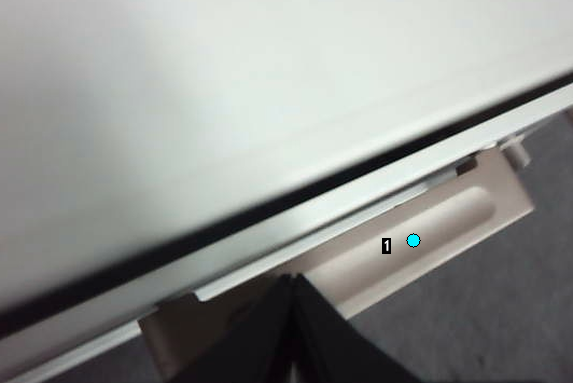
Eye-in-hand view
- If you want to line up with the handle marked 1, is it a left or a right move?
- Right, I think.
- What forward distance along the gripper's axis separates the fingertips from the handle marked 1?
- Around 25 millimetres to go.
